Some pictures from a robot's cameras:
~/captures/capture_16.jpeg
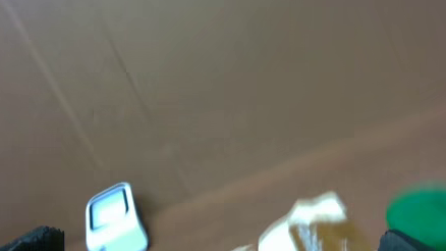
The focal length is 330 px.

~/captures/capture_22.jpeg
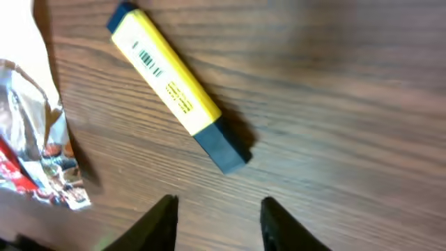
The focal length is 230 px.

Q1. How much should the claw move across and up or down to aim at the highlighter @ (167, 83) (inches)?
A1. 1.2 inches left, 1.5 inches up.

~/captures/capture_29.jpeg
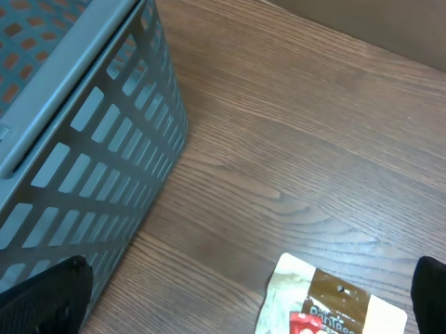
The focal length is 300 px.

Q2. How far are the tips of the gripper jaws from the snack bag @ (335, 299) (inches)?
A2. Roughly 11.7 inches.

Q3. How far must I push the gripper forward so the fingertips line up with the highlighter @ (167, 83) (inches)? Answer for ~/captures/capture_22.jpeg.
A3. Roughly 2.3 inches.

